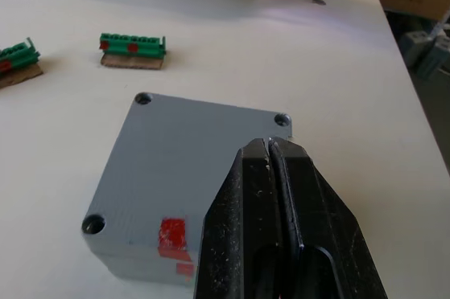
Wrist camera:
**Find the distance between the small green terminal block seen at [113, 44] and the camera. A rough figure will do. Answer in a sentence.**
The small green terminal block seen at [113, 44] is at a depth of 24 cm.

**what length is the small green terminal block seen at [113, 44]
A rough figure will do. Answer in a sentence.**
At full length, the small green terminal block seen at [113, 44] measures close to 5 cm.

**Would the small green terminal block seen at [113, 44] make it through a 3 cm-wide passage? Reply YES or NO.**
YES

